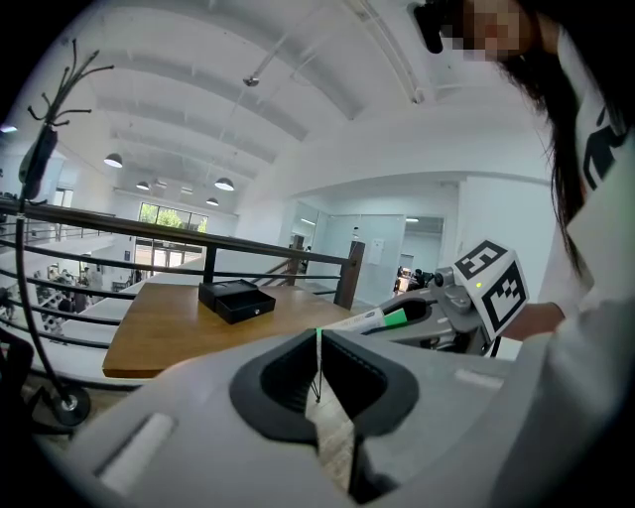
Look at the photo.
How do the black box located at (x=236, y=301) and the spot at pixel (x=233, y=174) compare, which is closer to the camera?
the black box located at (x=236, y=301)

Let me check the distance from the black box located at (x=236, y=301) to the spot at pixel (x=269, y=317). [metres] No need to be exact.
approx. 0.16 m

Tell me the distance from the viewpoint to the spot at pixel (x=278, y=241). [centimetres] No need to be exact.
approx. 364 cm

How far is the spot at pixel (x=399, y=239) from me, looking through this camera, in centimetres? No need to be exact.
approx. 326 cm

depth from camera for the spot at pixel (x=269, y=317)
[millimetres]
approx. 582 mm

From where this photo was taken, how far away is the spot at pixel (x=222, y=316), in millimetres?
approx. 470 mm

